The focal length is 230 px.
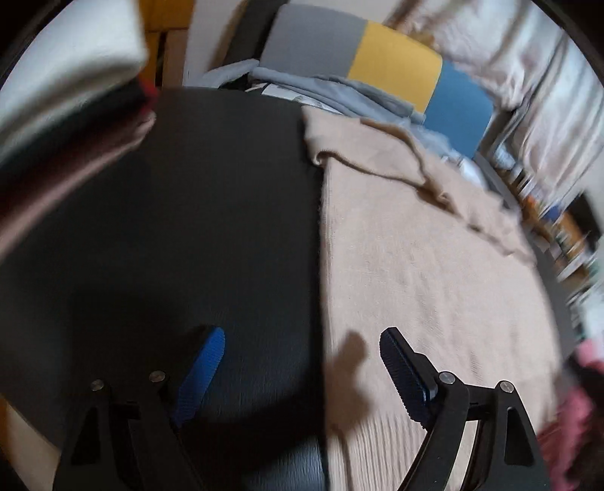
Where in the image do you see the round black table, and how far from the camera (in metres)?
(189, 227), 0.156 metres

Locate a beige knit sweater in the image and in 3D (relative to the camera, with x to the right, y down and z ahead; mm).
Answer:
[415, 264], at (91, 1, 168)

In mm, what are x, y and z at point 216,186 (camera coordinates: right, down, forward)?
(-74, -69, 188)

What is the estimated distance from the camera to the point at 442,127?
80.3 centimetres

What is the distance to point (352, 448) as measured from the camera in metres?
0.091

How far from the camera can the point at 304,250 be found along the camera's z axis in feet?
0.545

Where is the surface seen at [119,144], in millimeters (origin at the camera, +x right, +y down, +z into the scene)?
(-213, -140, 185)

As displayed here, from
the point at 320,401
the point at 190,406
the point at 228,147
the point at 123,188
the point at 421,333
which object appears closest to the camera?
the point at 190,406

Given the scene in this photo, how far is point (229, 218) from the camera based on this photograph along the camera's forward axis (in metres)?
0.169

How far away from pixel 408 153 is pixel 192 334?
32.1 cm

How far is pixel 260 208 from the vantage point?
7.16 inches

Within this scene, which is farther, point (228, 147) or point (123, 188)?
point (228, 147)

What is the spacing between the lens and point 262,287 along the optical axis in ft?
0.463

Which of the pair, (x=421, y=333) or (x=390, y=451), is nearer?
(x=390, y=451)

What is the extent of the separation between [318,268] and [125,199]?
17.7cm

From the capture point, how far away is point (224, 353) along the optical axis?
112 millimetres

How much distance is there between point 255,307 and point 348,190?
0.136 metres

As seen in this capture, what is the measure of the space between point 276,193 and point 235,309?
0.113 meters

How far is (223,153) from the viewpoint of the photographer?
22.2cm
